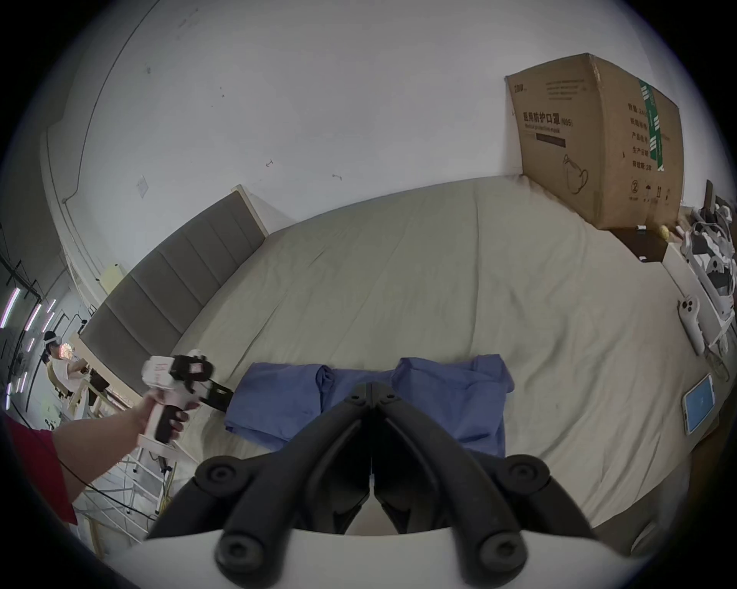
Question: Pixel 322,215: how much farther than pixel 500,182?
Answer: 14 inches.

Question: Depth comparison between pixel 445,145 and pixel 255,250: which is farther?
Answer: Pixel 255,250.

Question: Depth reading at pixel 314,179?
Answer: 41 inches.

